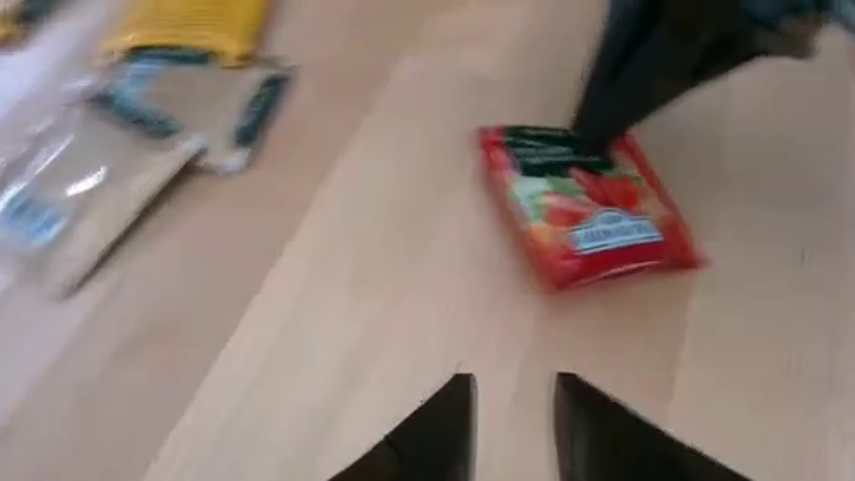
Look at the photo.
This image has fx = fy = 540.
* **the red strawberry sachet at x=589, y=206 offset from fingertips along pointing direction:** 94 millimetres
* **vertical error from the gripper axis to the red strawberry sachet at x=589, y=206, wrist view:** up: 23 millimetres
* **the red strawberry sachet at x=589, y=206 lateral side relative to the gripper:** right
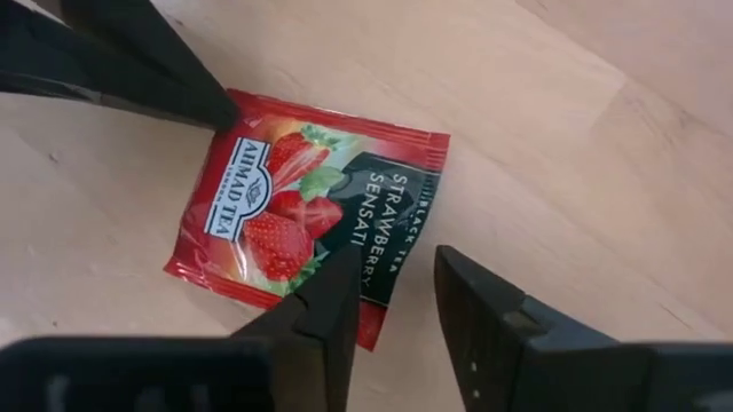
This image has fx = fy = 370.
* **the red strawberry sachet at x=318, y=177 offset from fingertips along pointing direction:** 13 millimetres
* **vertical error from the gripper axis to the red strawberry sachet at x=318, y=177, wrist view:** up: 24 millimetres
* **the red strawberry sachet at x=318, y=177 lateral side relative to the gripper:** left
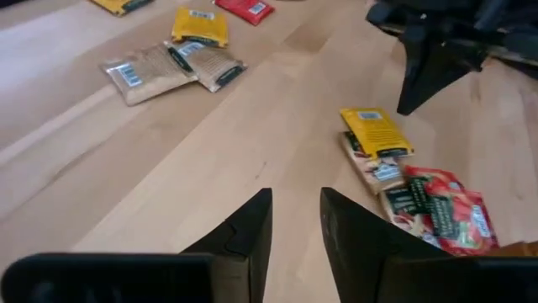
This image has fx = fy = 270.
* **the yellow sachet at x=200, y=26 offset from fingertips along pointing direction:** 273 millimetres
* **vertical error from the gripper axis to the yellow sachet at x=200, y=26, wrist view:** up: 90 millimetres
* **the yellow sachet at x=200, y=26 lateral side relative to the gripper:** left
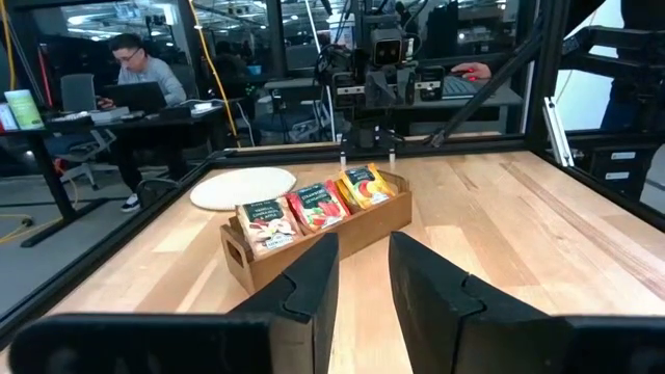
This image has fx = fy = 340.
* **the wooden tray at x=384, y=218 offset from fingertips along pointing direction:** 306 millimetres
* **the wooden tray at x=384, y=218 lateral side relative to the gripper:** right
